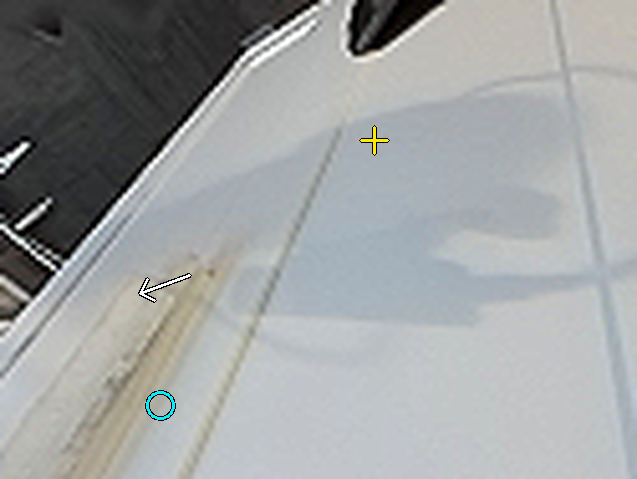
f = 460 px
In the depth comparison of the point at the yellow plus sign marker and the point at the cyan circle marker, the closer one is the point at the cyan circle marker.
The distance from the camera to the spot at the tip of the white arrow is 38 cm.
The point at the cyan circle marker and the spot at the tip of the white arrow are 11 cm apart.
